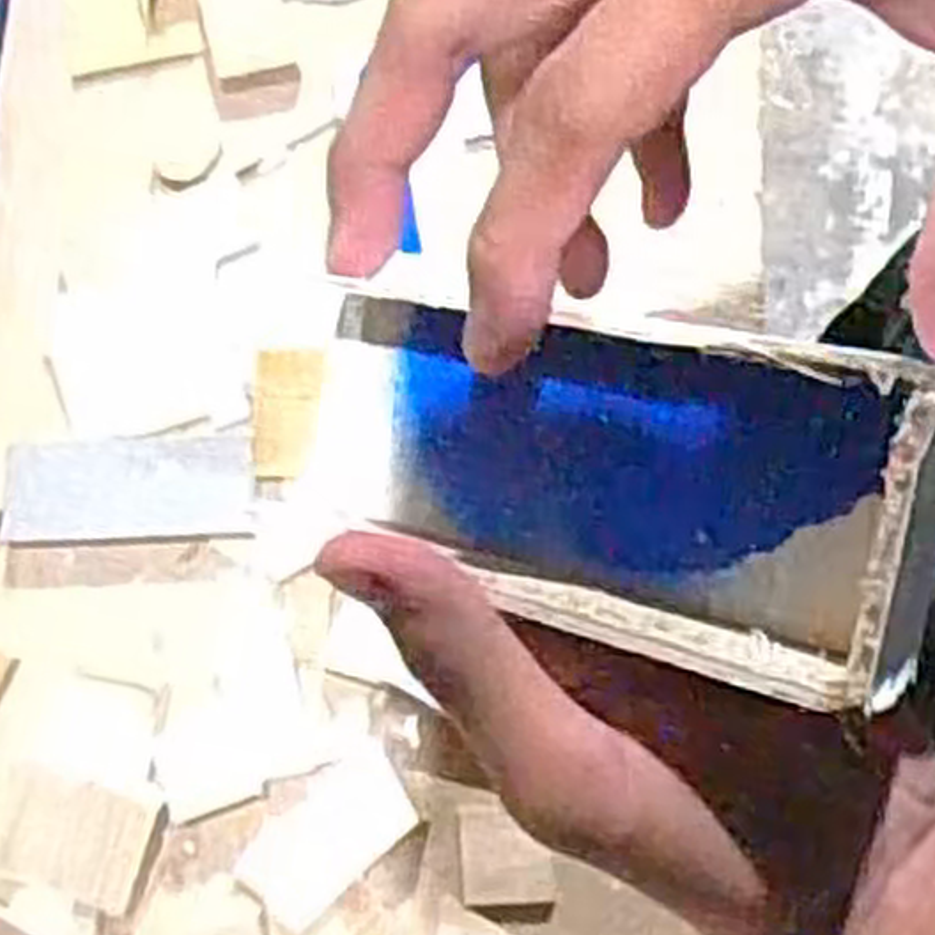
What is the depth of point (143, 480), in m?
0.662
